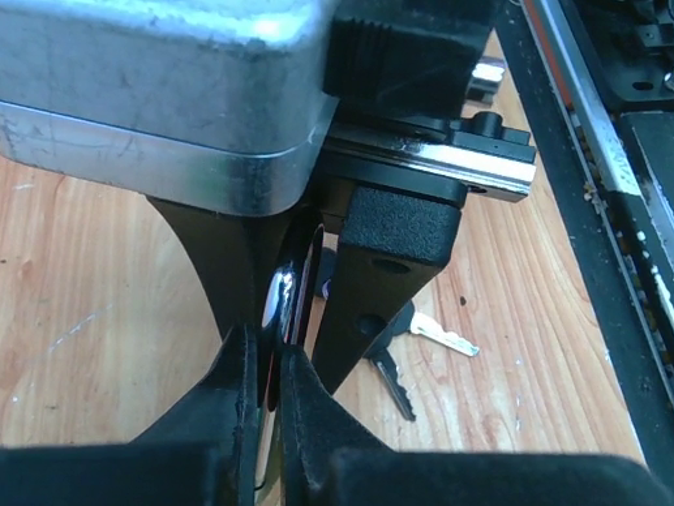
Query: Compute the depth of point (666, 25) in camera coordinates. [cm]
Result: 34.4 cm
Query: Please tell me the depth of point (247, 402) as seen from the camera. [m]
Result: 0.098 m
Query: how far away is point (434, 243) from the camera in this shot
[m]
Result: 0.110 m
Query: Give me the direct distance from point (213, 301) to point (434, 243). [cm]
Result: 6.8 cm
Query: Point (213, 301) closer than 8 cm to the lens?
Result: No
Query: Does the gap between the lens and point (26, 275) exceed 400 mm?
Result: No
